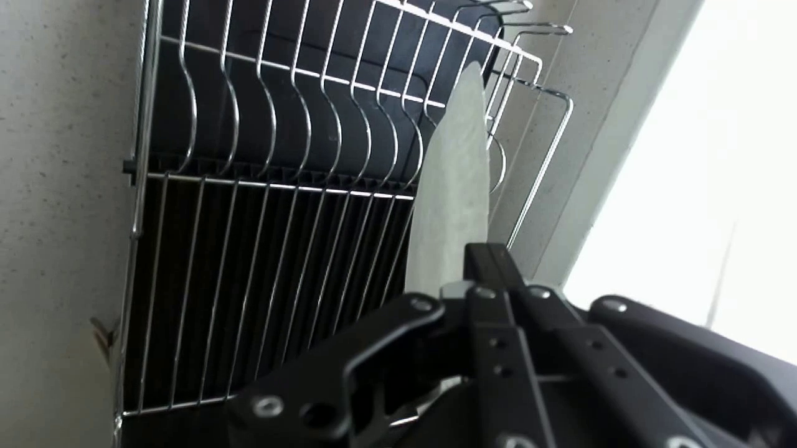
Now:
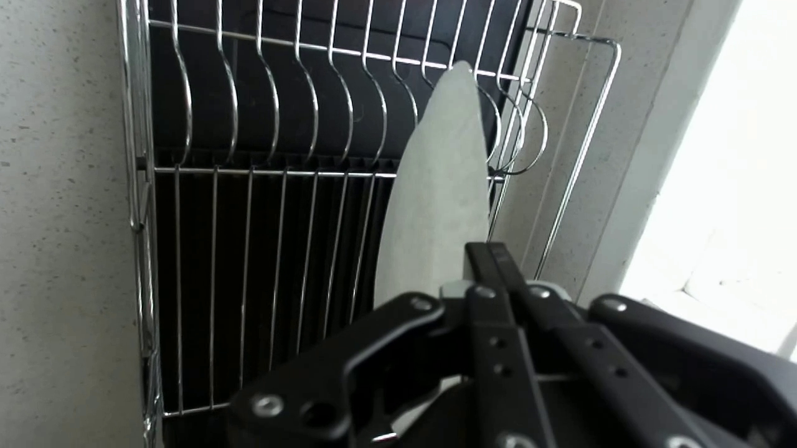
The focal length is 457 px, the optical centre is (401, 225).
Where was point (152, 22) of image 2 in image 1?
[162, 38]
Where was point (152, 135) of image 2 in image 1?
[147, 142]
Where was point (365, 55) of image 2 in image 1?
[353, 84]
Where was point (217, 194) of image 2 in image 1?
[201, 201]
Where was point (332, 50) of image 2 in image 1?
[324, 77]
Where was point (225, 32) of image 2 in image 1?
[229, 53]
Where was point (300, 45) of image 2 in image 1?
[296, 70]
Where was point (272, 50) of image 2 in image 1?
[270, 73]
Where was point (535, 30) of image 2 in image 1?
[501, 74]
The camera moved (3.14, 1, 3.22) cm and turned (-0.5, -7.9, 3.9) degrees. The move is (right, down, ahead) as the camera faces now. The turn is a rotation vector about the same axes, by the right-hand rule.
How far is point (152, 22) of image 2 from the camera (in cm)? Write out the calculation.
Match in image 1: (162, 38)
Lens distortion: small
Corrected for the turn = (162, 38) rotated by (0.5, 7.9, -3.9) degrees = (225, 59)
Shift in x = 225 - 152 = 73 px
Pixels from centre = 225 - 401 = -176 px
Depth = (focal length * move right - pixels from centre * move ahead) / shift = (457 * 3.14 - (-176) * 3.22) / 73 = (1434.98 - (-566.72)) / 73 = 2001.7 / 73 = 27.4 cm
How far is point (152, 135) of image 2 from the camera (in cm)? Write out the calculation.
Match in image 1: (147, 142)
Lens distortion: small
Corrected for the turn = (147, 142) rotated by (0.5, 7.9, -3.9) degrees = (219, 158)
Shift in x = 219 - 152 = 67 px
Pixels from centre = 219 - 401 = -182 px
Depth = (focal length * move right - pixels from centre * move ahead) / shift = (457 * 3.14 - (-182) * 3.22) / 67 = (1434.98 - (-586.04)) / 67 = 2021.02 / 67 = 30.2 cm
